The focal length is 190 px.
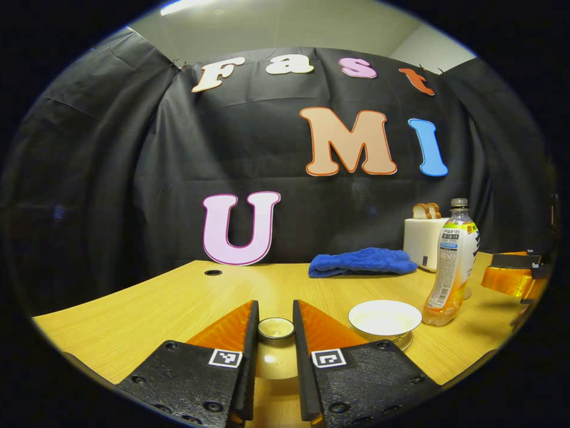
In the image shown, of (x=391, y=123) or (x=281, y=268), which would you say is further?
(x=391, y=123)

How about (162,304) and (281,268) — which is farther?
(281,268)

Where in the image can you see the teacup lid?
(276, 328)

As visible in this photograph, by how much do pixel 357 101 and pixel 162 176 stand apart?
984mm

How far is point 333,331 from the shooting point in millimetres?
88

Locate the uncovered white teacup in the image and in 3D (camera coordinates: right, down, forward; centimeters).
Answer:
[384, 317], at (10.6, 12.2, 15.1)

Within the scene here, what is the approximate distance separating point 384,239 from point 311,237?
312 millimetres

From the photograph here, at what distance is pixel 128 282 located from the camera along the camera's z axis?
532 mm

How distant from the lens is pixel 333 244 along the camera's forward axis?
2.398 feet

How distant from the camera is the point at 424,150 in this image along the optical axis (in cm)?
68.6

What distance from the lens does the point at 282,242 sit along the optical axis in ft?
2.434

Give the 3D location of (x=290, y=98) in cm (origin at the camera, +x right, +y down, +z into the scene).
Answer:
(2.9, -60.2, 72.9)

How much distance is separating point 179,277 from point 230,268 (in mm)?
192

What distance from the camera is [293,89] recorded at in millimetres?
732

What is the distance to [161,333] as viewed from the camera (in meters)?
0.170

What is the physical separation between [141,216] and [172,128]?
0.530m

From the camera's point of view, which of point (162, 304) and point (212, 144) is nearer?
point (162, 304)

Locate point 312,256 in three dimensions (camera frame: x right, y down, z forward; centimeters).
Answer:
(11.2, 19.3, 73.9)

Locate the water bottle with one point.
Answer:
(452,261)

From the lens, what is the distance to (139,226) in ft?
2.050
